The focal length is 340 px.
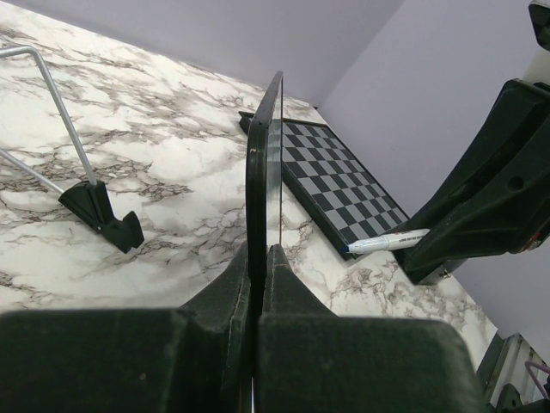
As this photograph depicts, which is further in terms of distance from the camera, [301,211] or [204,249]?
[301,211]

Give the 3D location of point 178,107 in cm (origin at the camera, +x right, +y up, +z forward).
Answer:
(-15.2, 15.7, 51.4)

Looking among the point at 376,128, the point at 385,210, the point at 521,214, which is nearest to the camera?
the point at 521,214

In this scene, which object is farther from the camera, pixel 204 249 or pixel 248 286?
pixel 204 249

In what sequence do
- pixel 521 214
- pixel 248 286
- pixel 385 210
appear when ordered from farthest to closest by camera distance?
1. pixel 385 210
2. pixel 521 214
3. pixel 248 286

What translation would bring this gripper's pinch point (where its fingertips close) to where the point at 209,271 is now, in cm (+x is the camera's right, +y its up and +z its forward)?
(-6.3, -4.3, 19.2)

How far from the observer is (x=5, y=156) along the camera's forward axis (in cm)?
28.7

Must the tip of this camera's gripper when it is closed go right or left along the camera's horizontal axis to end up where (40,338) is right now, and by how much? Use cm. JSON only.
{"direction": "left", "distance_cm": 1.6}

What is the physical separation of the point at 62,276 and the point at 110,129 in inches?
8.02

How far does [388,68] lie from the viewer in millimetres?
847

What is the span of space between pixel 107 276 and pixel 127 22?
0.46 meters

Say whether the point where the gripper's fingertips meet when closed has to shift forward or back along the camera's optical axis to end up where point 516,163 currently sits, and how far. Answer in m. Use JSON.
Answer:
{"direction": "forward", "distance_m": 0.047}

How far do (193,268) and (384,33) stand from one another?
807 millimetres

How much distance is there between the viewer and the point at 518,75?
0.67 meters

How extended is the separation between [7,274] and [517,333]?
86.9 cm

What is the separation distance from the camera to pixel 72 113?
1.229 ft

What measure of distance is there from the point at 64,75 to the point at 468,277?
843 millimetres

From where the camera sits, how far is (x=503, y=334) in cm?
71.9

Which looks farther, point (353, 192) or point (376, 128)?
point (376, 128)

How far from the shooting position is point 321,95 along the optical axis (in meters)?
0.95

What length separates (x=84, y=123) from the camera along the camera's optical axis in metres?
0.37

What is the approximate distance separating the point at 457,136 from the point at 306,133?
346 millimetres

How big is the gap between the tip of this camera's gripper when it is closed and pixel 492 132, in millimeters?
167

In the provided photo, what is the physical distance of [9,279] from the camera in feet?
0.76

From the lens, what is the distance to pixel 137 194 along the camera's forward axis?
1.158 ft

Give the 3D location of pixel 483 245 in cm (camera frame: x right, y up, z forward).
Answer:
(14.4, -2.5, 23.3)

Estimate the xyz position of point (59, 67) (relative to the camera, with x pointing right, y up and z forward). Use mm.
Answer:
(-270, 177, 412)
